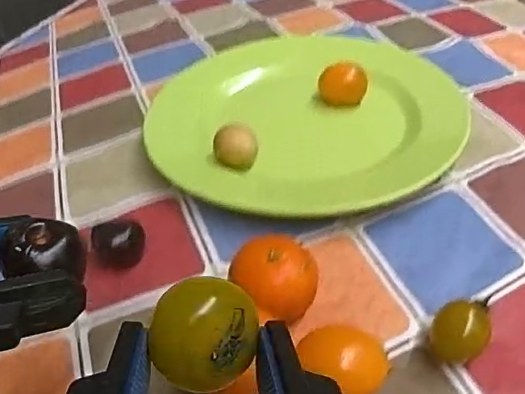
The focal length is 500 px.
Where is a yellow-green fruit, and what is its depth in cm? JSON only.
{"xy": [202, 338], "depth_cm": 10.9}
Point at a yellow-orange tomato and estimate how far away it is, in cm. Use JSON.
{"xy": [345, 83], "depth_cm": 32.4}
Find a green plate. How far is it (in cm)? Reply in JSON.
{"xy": [327, 160], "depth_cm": 29.7}
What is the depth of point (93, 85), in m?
0.446
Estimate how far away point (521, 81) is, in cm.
34.0
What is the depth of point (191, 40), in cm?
48.5
